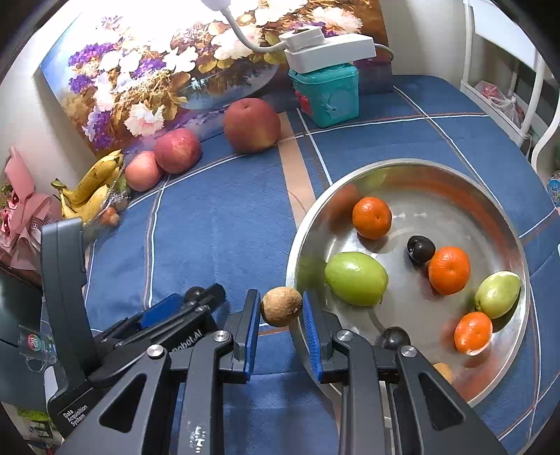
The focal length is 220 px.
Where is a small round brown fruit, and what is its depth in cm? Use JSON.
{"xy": [280, 306], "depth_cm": 11.7}
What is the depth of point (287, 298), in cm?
11.9
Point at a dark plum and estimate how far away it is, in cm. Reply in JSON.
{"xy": [421, 248], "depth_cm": 14.8}
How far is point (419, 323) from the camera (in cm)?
14.1
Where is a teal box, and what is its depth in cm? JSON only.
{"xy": [327, 94], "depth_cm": 21.7}
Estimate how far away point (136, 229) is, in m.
0.280
